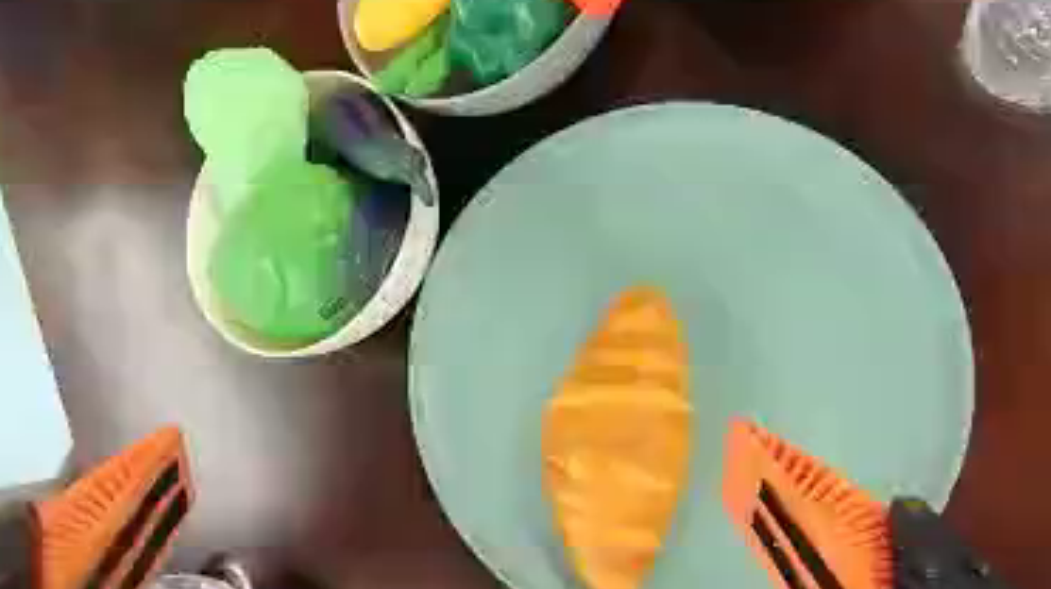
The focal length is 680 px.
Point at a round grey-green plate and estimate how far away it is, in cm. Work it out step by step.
Position in the image: (814, 295)
Endpoints: (473, 550), (894, 192)
Span in the image = √((894 - 473)² + (550 - 192)²) = 553 px
Physical span ≈ 25.3 cm
Depth = focal length · physical span / span in the image = 680 · 25.3 / 553 = 31.1 cm
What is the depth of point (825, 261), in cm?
29.7
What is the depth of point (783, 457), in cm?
15.5
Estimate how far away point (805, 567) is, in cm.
13.9
